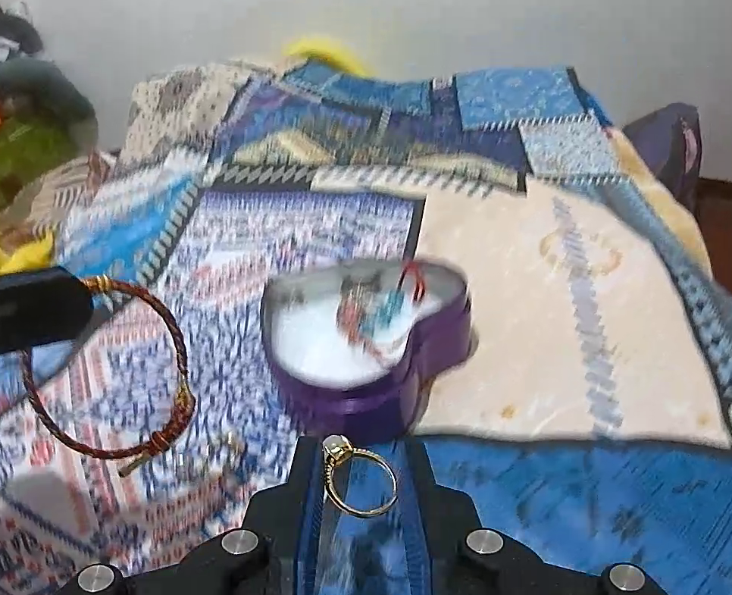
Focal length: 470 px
Please report the distance between the lens and the spot at pixel (x=57, y=352).
22.6 cm
What distance separates the spot at pixel (x=191, y=135) from the camera?
56.0 cm
Please tell me the depth of the spot at pixel (x=61, y=81) as seen from the camera.
133.0 cm
